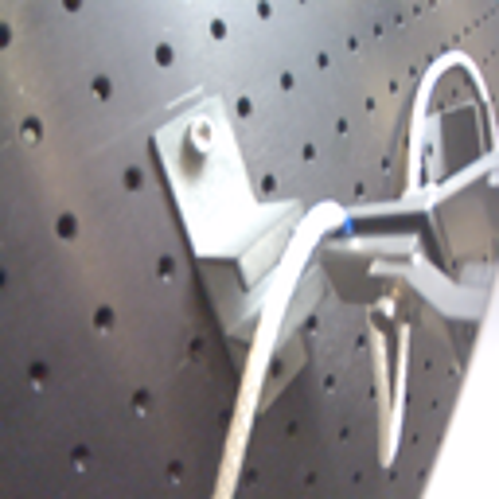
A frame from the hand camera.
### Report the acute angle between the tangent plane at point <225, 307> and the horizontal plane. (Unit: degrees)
2

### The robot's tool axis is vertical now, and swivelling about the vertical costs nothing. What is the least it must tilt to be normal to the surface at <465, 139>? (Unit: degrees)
88

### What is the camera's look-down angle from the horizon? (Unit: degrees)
55

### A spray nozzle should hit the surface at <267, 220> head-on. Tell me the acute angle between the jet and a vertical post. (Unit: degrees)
89

